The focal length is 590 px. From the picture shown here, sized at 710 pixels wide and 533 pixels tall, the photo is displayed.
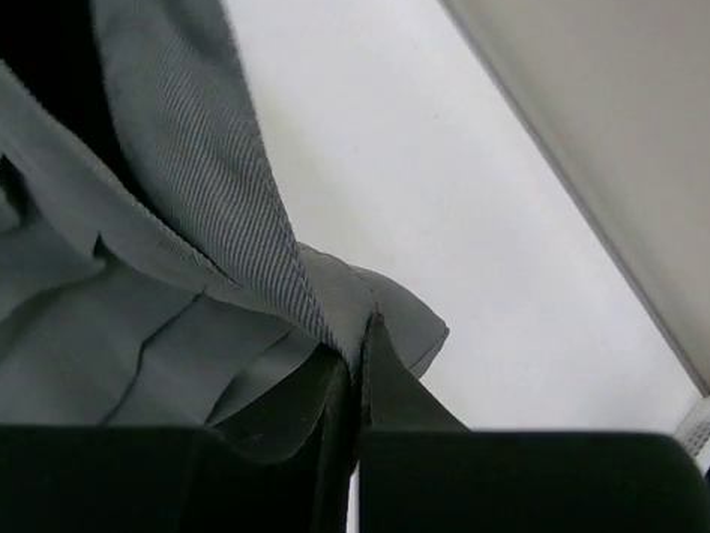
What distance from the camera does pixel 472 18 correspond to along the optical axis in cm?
68.1

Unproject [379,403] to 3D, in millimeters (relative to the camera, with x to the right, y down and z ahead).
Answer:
(4, 20, 88)

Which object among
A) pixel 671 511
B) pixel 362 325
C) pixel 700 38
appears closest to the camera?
pixel 671 511

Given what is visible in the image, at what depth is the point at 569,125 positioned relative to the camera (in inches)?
25.86

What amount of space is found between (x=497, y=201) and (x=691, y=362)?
0.996 feet

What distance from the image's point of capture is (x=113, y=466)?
34 millimetres

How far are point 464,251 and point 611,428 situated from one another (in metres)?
0.235

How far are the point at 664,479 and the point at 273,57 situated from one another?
1.887ft

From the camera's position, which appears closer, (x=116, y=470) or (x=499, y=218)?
(x=116, y=470)

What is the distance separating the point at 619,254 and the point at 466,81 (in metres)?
0.267

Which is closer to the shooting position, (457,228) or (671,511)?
(671,511)

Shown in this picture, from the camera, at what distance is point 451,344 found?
543mm

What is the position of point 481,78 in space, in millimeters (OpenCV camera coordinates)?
(144, -215, 661)

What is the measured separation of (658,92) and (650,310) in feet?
0.815

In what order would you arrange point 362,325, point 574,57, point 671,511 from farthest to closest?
point 574,57
point 362,325
point 671,511

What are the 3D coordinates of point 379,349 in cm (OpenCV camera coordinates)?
(0.5, 1.6, 11.7)

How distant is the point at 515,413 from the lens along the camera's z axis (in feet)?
1.803

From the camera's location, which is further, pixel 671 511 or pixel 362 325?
pixel 362 325

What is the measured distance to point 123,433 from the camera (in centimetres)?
3.4

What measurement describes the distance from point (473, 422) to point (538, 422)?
0.239 ft

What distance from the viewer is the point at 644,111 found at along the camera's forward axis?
1.896 feet

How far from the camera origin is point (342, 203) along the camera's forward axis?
21.36 inches

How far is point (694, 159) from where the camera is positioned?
563 millimetres
